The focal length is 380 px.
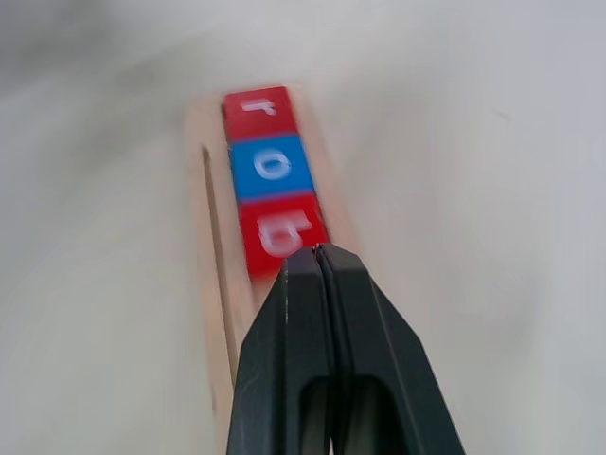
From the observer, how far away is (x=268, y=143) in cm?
15.9

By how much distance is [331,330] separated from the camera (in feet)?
0.205

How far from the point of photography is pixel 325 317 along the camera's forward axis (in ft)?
0.212

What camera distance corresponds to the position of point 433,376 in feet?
0.199

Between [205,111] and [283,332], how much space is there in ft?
0.486

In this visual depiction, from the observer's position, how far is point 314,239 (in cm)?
13.5

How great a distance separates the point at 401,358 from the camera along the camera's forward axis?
2.43 inches

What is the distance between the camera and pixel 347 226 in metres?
0.153

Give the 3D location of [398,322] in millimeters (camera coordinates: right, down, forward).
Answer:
(18, 18, 69)

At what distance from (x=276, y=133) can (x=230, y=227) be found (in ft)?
0.155

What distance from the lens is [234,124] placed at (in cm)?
16.6

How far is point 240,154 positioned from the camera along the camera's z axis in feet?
0.514

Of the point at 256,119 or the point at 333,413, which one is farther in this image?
the point at 256,119

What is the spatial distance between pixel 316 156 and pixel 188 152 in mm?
59

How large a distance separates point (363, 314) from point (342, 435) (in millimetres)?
22

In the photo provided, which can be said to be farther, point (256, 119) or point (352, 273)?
point (256, 119)

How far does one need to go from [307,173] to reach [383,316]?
91mm

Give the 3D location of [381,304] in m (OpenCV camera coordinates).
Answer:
(0.016, 0.015, 0.072)

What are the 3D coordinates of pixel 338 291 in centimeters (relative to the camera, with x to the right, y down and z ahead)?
(0.7, 1.2, 6.9)

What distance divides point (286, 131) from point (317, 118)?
0.088 ft
